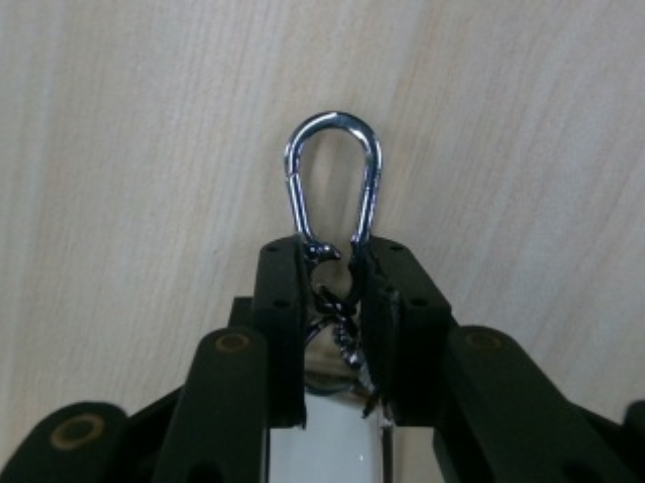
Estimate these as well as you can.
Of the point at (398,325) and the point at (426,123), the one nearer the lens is the point at (398,325).
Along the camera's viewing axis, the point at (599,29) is 10.4cm out.
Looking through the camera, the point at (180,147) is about 10.8cm away.
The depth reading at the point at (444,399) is 7.1cm.
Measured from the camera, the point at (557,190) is 11.2cm away.
